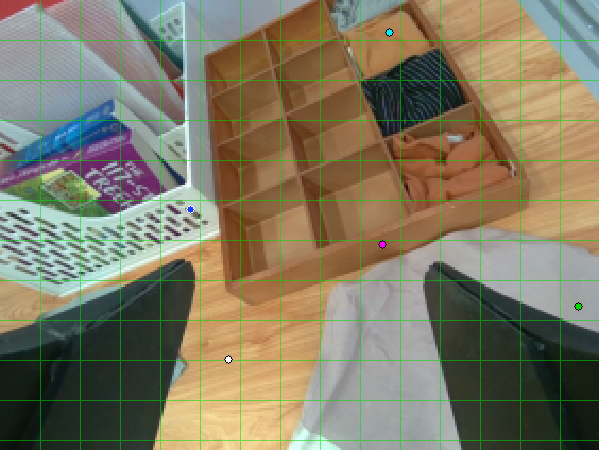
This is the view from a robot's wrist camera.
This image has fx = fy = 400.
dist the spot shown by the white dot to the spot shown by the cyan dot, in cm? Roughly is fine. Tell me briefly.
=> Just about 39cm.
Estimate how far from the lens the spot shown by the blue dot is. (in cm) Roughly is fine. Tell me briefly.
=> Around 41cm.
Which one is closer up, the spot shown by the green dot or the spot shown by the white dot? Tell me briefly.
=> The spot shown by the green dot is the nearer one.
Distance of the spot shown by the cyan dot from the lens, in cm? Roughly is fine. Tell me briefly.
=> Its depth is about 45cm.
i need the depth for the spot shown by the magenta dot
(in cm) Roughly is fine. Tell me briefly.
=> 33cm.
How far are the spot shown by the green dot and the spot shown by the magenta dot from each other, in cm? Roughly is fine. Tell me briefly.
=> 15cm or so.
